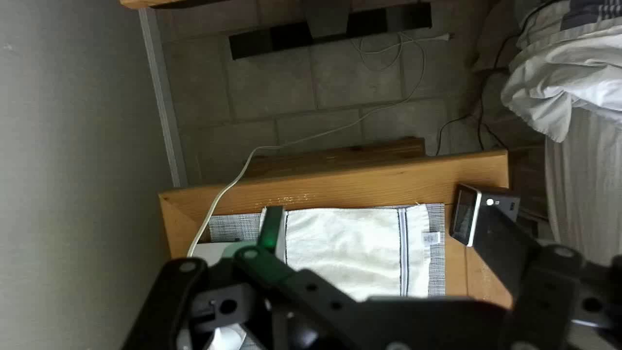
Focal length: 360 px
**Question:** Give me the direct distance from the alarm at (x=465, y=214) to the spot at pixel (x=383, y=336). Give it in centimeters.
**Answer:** 59.9cm or so.

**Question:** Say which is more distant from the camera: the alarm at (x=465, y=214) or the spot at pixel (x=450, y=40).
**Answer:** The spot at pixel (x=450, y=40) lies farther out.

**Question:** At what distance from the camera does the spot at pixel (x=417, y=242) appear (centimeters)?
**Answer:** It's 67.0cm away.

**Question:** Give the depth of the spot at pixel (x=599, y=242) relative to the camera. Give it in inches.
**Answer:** 31.2in, roughly.

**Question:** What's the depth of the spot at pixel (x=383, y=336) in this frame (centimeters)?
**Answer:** The camera is 7.4cm from the spot at pixel (x=383, y=336).

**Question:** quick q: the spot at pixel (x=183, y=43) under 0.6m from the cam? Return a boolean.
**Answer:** false

